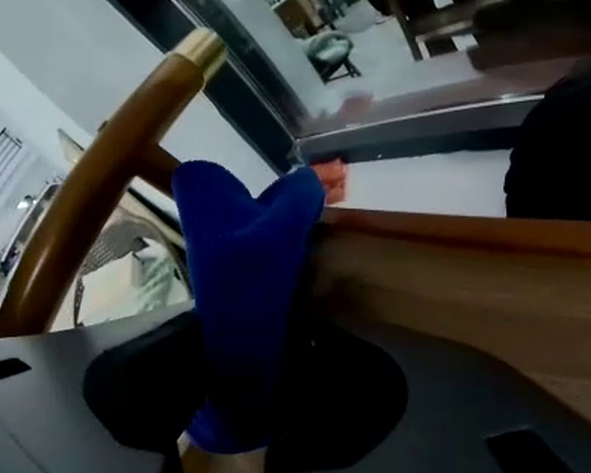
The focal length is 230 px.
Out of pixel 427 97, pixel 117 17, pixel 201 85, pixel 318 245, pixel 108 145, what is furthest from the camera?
pixel 427 97

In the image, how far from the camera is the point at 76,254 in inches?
2.76

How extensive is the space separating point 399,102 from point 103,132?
62.9cm

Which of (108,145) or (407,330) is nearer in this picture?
(108,145)

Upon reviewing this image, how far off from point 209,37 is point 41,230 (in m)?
0.135

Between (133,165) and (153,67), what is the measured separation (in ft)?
1.521

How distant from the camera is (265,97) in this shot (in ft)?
1.823

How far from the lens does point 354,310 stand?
0.124 m

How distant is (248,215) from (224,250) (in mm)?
16

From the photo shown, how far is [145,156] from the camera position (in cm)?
8.6

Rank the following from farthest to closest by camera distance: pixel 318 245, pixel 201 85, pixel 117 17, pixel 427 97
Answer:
pixel 427 97 > pixel 117 17 > pixel 318 245 > pixel 201 85

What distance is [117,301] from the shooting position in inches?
19.62

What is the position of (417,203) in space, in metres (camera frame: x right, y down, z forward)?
(0.230, -0.055, 0.414)

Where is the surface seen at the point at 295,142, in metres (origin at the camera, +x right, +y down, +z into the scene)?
(0.007, -0.284, 0.661)

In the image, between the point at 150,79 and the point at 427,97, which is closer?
the point at 150,79

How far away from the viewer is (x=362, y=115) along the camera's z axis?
57.3cm

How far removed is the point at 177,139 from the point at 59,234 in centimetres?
44.1

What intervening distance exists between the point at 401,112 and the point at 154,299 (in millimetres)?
761

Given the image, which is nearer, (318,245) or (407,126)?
(318,245)

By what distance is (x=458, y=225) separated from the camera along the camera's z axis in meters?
0.101

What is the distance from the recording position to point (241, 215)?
3.17 inches

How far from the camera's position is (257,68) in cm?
52.0

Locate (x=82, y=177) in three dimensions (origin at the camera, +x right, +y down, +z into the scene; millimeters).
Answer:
(-87, -21, 67)
